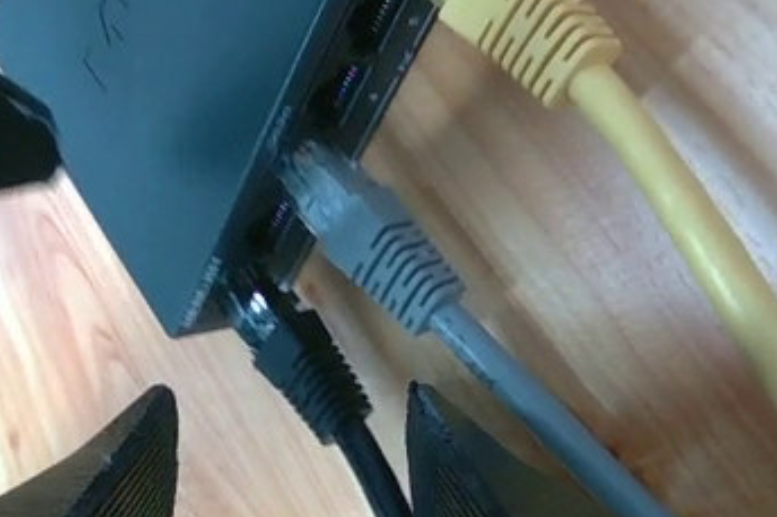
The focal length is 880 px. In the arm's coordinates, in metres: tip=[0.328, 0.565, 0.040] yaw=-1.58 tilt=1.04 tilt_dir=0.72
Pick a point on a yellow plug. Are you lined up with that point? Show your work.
Yellow plug: pixel (507, 3)
Where the gripper would land if lowered vertically: (306, 398)
Gap right in the image ≈ 0.039 m
Gap up in the image ≈ 0.061 m
Image right, in the arm's axes = (cos(yaw), sin(yaw)) = (cos(-1.58), sin(-1.58)) = (-0.009, -1.000)
Image up, in the arm's axes = (-sin(yaw), cos(yaw)) = (1.000, -0.009)
Move = gap right · image right + gap up · image up = 0.039 · (-0.009, -1.000) + 0.061 · (1.000, -0.009) = (0.061, -0.040) m
Goal = tip + move = (0.328, 0.565) + (0.061, -0.040) = (0.389, 0.525) m
Distance to move = √(0.061² + (-0.040)²) = 0.073 m
Lined up (within 0.02 m)? 0.073 ≥ 0.02, so no
